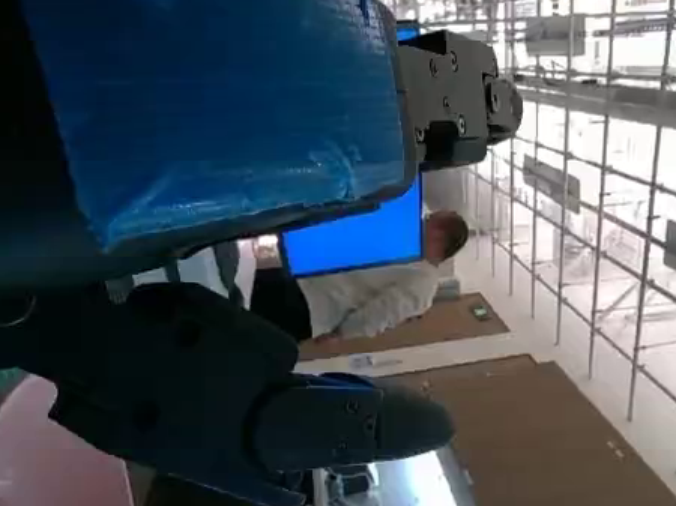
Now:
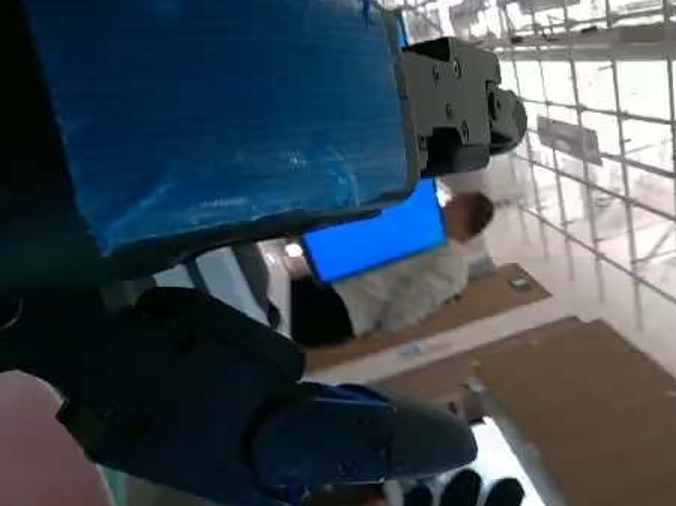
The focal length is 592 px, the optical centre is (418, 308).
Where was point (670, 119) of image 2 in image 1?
[651, 181]
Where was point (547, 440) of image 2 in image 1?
[483, 472]
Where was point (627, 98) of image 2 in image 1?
[613, 154]
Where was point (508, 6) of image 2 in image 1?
[515, 45]
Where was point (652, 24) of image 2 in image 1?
[648, 89]
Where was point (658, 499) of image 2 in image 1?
out of view
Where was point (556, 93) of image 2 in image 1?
[547, 137]
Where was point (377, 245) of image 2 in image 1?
[354, 248]
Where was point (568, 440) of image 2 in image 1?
[504, 475]
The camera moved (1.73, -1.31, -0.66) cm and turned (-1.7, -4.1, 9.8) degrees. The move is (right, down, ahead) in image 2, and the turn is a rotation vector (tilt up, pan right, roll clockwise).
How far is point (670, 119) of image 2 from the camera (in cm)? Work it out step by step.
In image 1: (651, 181)
Lens distortion: small
Corrected for the turn = (651, 181) rotated by (1.7, 4.1, -9.8) degrees = (675, 115)
Parallax in x = 675 - 670 = 5 px, too small to triangulate
Estimated depth ≈ 299.5 cm
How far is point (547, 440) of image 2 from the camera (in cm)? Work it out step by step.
In image 1: (483, 472)
Lens distortion: small
Corrected for the turn = (483, 472) rotated by (1.7, 4.1, -9.8) degrees = (551, 438)
Parallax in x = 551 - 547 = 4 px, too small to triangulate
Estimated depth ≈ 261.8 cm
